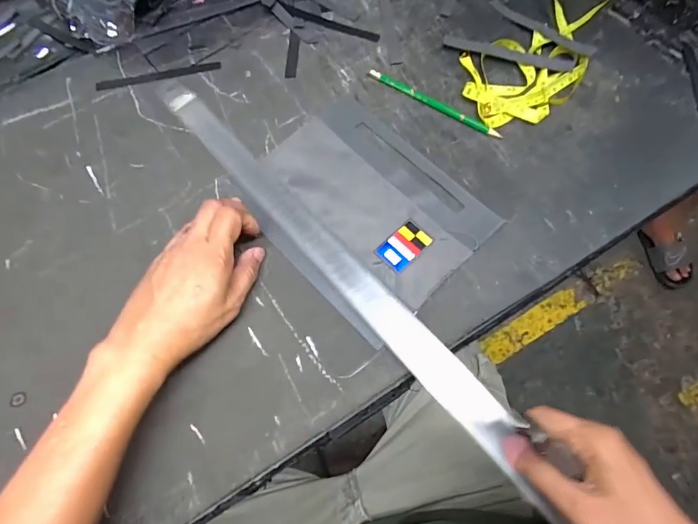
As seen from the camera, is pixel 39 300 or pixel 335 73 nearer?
pixel 39 300

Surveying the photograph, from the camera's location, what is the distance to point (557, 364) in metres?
1.199

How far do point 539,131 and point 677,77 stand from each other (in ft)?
0.609

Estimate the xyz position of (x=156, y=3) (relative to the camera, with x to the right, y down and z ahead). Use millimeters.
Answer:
(-230, -309, 474)

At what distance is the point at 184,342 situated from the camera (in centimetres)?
30.1

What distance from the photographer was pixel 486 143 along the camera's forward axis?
0.426m

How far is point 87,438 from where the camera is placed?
0.838 feet

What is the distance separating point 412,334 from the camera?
13.30 inches

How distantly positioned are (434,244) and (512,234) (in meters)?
0.077

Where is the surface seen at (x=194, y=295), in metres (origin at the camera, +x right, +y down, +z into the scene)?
(-0.119, 0.026, 0.307)

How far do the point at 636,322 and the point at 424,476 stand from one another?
1.131 m

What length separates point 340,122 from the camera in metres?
0.436

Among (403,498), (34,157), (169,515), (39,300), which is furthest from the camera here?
(403,498)

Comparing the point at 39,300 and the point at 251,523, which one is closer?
the point at 39,300

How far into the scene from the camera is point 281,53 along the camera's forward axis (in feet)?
1.562

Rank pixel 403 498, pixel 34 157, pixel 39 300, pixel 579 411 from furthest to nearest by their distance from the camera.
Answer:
pixel 579 411 > pixel 403 498 > pixel 34 157 > pixel 39 300

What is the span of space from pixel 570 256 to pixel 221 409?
0.347 m

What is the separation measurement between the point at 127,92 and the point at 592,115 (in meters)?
0.530

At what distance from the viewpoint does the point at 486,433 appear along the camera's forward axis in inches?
12.28

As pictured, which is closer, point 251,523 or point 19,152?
point 19,152

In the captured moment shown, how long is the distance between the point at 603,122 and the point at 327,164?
0.308 m

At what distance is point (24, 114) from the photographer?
17.87 inches

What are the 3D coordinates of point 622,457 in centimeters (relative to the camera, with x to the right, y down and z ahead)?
(18.5, 13.2, 26.9)
